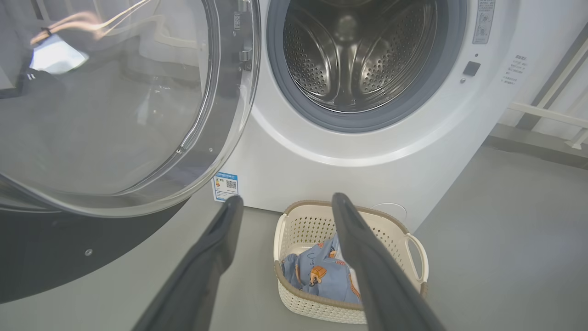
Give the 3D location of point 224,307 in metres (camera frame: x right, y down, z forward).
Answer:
(-0.133, 0.288, 0.437)

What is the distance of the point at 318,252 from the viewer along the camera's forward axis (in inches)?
18.95

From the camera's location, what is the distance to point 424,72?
405mm

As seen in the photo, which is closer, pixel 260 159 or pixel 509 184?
pixel 260 159

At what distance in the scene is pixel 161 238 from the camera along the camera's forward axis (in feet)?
1.742

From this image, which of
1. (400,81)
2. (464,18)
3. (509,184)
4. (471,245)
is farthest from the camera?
(509,184)

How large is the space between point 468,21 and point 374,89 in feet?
0.598

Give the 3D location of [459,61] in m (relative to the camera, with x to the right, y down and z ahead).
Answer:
(0.280, -0.165, 0.371)

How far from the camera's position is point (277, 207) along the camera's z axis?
605 millimetres

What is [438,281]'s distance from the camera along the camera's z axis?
1.750 ft

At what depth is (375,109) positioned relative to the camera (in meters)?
0.456

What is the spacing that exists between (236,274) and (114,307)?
228 mm

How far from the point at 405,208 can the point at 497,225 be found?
1.419 ft

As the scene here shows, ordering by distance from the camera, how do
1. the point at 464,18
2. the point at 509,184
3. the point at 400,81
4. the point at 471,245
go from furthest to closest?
the point at 509,184
the point at 471,245
the point at 400,81
the point at 464,18

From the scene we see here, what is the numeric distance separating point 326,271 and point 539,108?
154.9 cm

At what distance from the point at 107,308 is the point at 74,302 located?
0.065m

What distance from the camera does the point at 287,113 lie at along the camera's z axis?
0.460m

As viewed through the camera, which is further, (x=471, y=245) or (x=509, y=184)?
(x=509, y=184)

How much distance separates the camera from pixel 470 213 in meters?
0.745

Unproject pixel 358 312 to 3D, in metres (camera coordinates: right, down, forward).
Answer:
(0.101, 0.237, 0.346)

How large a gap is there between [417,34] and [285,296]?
0.521m

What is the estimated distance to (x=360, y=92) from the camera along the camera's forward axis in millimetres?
483
